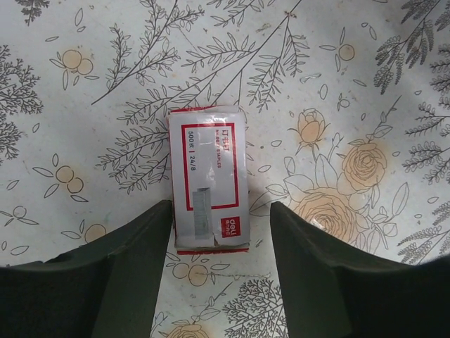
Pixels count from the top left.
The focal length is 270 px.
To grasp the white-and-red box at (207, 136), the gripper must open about 0.037 m.
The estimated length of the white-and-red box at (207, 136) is 0.073 m.
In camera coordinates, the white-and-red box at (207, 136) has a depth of 0.136 m.
